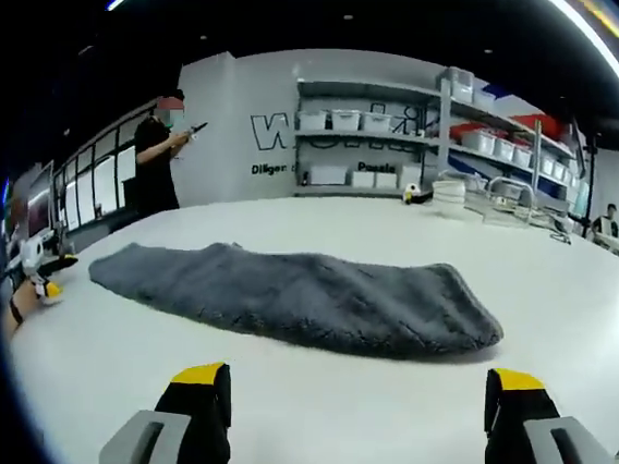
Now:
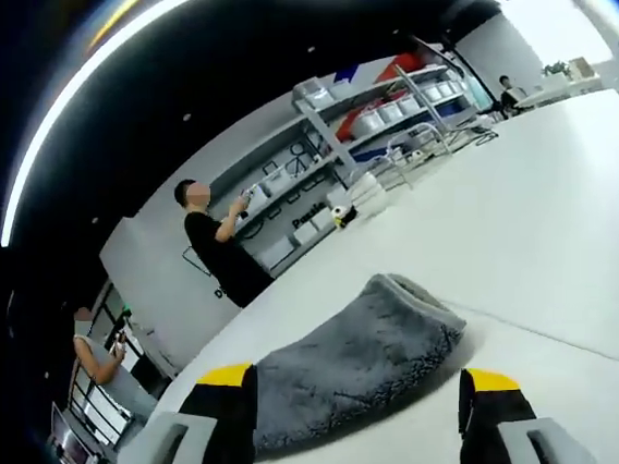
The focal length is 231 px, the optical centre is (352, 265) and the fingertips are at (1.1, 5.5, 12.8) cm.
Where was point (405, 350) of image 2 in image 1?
[462, 326]
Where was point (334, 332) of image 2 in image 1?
[394, 278]
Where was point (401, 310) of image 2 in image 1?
[464, 301]
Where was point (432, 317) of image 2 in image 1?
[488, 319]
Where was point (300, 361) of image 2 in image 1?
[357, 278]
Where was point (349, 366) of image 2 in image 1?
[407, 309]
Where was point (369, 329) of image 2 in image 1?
[434, 295]
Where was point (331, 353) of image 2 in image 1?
[388, 291]
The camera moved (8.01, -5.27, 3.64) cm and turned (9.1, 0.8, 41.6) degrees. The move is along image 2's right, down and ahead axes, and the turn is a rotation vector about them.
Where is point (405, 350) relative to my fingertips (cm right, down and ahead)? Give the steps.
Same point in image 1: (462, 326)
Lens distortion: too large to triangulate
Estimated depth ≈ 14.2 cm
Right of the camera ≈ 3.4 cm
Down from the camera ≈ 5.6 cm
Offset = (right, down, depth) - fingertips = (3.4, 5.6, 14.2) - (1.1, 5.5, 12.8) = (2.3, 0.1, 1.4) cm
Between the fingers? maybe
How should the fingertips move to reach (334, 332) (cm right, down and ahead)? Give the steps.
Same point in image 1: (394, 278)
Lens distortion: small
With the camera's turn undone = (394, 278) rotated by (-9.1, -0.8, -41.6) degrees = (402, 282)
Disparity in x = 402 - 334 = 68 px
Pixels from centre = 402 - 352 = 50 px
Depth = (focal length * move right - pixels from centre * move ahead) / disparity = (231 * 8.01 - 50 * 3.64) / 68 = (1850.31 - 182) / 68 = 1668.31 / 68 = 24.5 cm
Right of the camera ≈ -2.1 cm
Down from the camera ≈ 7.4 cm
Offset = (right, down, depth) - fingertips = (-2.1, 7.4, 24.5) - (1.1, 5.5, 12.8) = (-3.2, 1.9, 11.7) cm
Between the fingers? no
